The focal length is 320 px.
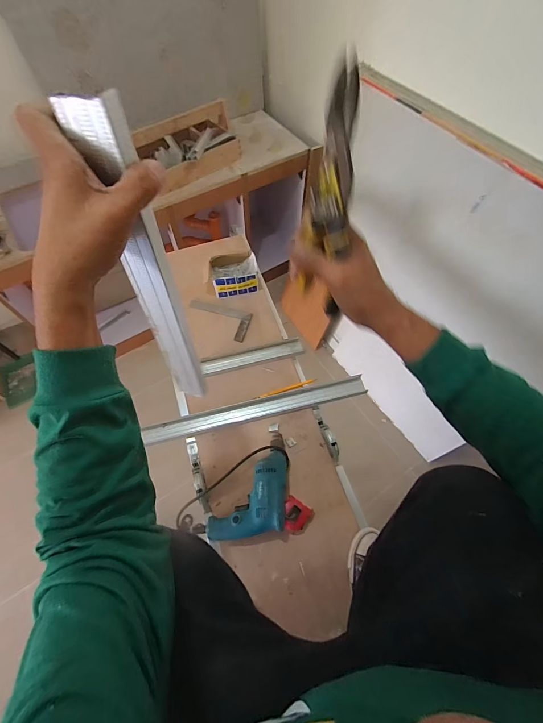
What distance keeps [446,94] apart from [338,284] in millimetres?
1612

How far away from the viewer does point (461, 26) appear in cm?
121.6

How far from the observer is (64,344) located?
273 millimetres

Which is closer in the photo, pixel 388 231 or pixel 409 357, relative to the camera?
pixel 409 357

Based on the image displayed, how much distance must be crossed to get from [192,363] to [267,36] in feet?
6.138

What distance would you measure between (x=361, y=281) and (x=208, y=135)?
1.389m

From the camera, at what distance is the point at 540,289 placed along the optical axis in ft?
3.155

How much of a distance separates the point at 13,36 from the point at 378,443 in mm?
2245

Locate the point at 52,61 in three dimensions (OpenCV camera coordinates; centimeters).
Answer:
(-83.1, -113.9, 120.2)

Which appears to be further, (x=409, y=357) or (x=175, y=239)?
(x=175, y=239)

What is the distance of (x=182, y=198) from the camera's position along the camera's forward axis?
1408 millimetres

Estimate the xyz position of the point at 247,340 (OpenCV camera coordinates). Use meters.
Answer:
(-0.069, -0.061, 0.909)

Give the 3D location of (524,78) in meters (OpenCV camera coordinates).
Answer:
(0.891, -0.997, 1.118)

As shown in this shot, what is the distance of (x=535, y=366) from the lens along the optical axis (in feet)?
3.558

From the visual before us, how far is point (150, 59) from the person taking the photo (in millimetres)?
1374

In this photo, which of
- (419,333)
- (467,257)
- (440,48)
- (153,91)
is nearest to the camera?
(419,333)

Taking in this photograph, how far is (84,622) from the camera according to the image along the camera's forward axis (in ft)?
0.734

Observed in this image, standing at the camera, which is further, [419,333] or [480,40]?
[480,40]

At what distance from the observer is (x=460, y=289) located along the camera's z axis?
1230 millimetres

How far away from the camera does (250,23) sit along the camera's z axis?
1.451 meters

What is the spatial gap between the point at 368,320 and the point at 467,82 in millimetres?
1557

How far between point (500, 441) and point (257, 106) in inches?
79.87

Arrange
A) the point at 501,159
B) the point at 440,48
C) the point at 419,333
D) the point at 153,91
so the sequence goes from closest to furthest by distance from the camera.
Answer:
1. the point at 419,333
2. the point at 501,159
3. the point at 440,48
4. the point at 153,91
